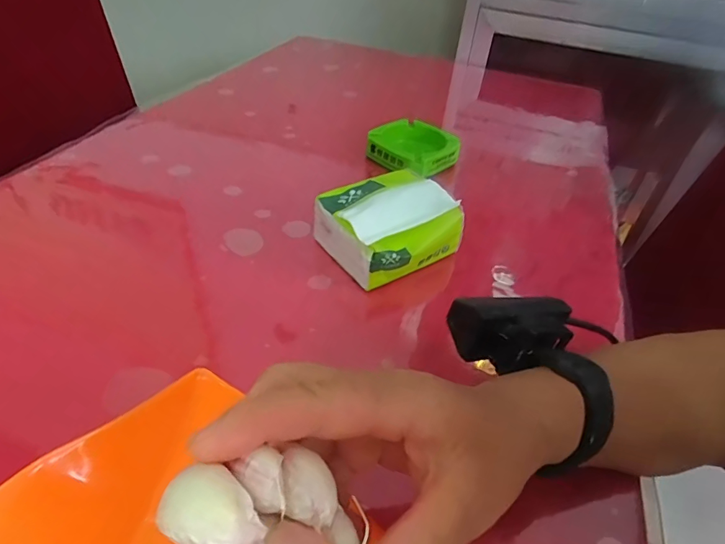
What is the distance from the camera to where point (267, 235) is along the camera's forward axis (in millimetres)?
412

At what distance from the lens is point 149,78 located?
1563mm

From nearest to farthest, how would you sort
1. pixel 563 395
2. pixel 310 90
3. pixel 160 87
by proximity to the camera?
1. pixel 563 395
2. pixel 310 90
3. pixel 160 87

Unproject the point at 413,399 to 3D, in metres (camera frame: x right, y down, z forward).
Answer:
(0.018, 0.044, 0.153)

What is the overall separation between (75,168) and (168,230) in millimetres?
168

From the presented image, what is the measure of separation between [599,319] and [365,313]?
225 millimetres

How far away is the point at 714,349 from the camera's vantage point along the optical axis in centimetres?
27.7

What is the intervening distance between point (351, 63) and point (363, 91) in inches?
2.80

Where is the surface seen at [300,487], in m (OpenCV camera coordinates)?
(-0.018, 0.061, 0.127)

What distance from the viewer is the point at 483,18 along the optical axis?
31.29 inches

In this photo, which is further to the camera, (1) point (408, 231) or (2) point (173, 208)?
(2) point (173, 208)

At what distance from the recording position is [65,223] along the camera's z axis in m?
0.417

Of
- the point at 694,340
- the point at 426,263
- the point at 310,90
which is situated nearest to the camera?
the point at 694,340

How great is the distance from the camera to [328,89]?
978mm

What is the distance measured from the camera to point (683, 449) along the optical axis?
0.255 metres

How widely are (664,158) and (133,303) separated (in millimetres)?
1202

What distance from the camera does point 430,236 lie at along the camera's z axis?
375 millimetres

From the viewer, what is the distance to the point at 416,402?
0.153 meters

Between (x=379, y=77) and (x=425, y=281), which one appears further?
(x=379, y=77)

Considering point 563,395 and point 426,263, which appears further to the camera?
point 426,263

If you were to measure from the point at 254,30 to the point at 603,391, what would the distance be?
1.411 metres

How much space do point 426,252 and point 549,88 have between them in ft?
2.224

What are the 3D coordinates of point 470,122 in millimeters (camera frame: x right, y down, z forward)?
(229, -316, 939)
